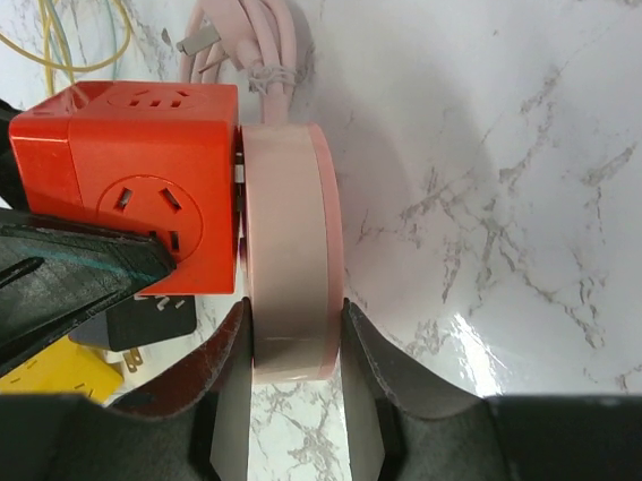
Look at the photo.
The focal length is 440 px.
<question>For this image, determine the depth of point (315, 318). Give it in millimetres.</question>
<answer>126</answer>
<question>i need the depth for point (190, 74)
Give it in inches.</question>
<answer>9.7</answer>
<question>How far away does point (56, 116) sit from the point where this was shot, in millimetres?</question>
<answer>120</answer>
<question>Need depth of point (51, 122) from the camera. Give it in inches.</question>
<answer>4.6</answer>
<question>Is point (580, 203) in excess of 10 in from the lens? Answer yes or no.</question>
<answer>no</answer>
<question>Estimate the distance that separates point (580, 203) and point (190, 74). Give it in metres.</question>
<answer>0.204</answer>
